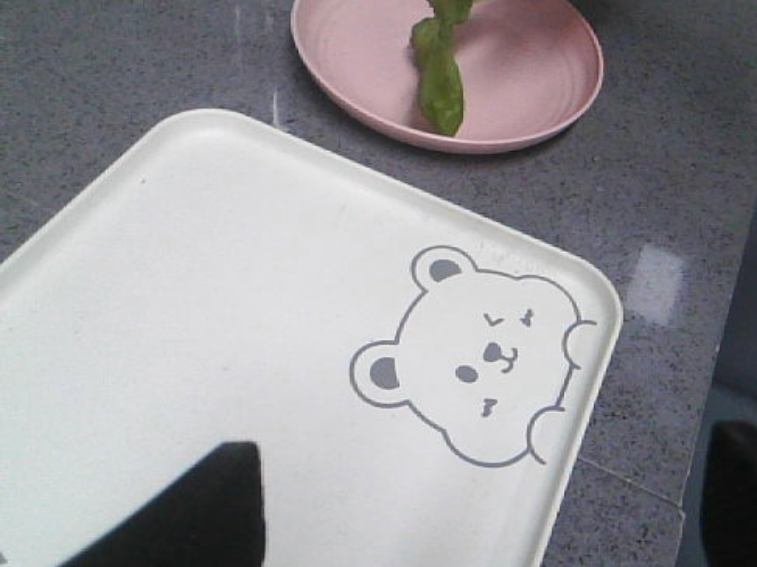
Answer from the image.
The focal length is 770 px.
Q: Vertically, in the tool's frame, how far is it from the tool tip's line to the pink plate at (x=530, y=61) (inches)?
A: up 0.9
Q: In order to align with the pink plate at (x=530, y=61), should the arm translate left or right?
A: right
